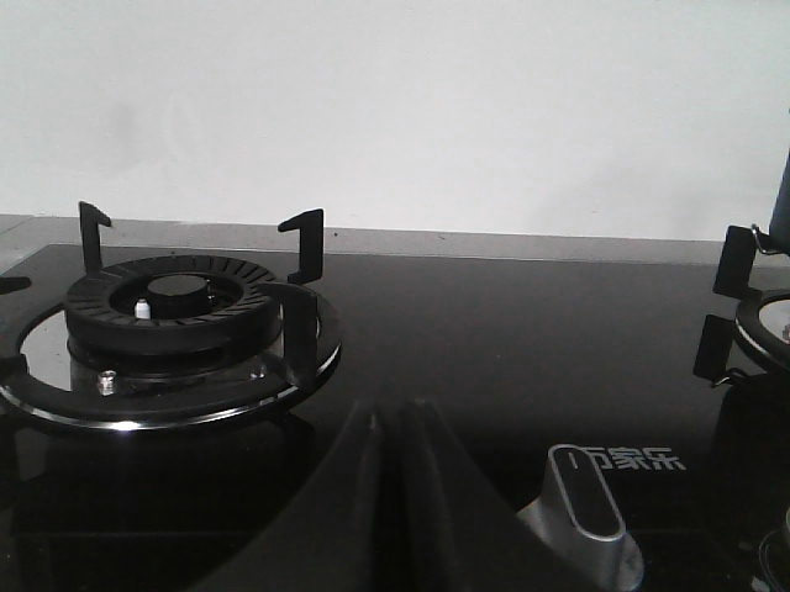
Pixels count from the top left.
the silver knob at (574, 517) vertical offset from gripper line, gripper frame (centimetres) = down by 5.6
the silver knob at (574, 517) lateral offset from jaws (centimetres) = right by 5.2
jaw tips to the silver knob at (574, 517) forward along the gripper's axis (centimetres) = 4.2
